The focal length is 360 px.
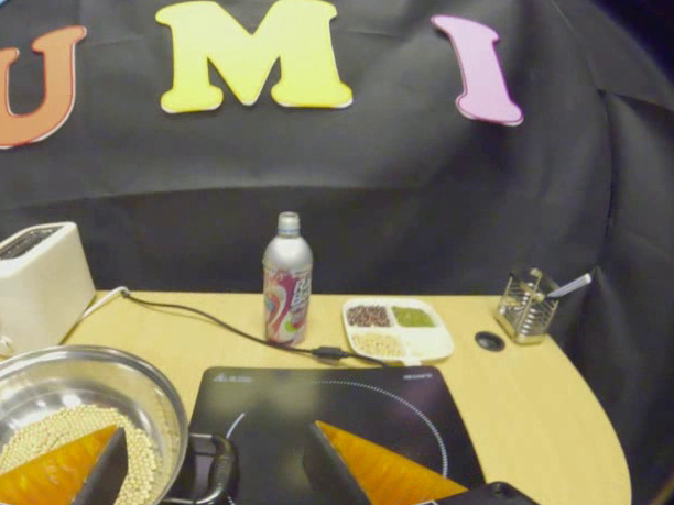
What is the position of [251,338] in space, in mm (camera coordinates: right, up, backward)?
(-123, -144, -497)

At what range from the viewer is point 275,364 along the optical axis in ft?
1.473

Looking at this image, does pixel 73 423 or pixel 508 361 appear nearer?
pixel 73 423

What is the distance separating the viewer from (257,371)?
1.206 feet

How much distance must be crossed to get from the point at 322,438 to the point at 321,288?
0.653 m

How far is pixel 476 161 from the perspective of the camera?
764 millimetres

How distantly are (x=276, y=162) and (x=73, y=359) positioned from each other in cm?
53.7

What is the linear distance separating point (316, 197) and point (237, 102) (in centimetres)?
26.5

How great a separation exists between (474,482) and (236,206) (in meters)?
0.643

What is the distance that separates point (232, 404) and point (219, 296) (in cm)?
32.9

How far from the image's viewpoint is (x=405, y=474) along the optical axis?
0.335 feet

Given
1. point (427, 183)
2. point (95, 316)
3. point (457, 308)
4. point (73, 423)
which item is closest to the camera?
point (73, 423)

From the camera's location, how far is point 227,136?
0.638m

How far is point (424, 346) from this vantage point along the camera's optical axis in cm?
51.2

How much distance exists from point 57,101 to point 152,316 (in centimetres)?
55.9

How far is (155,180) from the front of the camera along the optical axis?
62.6 cm

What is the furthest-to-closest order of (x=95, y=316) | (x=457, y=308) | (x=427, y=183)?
(x=427, y=183), (x=457, y=308), (x=95, y=316)

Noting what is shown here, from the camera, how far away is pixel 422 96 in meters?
0.694

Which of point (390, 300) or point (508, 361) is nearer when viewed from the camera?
point (508, 361)

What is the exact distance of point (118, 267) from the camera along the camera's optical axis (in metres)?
0.655

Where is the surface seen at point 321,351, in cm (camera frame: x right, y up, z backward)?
(-1.7, -15.1, -46.7)

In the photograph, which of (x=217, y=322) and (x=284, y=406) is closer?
(x=284, y=406)

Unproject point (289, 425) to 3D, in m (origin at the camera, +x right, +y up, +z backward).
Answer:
(-0.035, -0.184, -0.300)
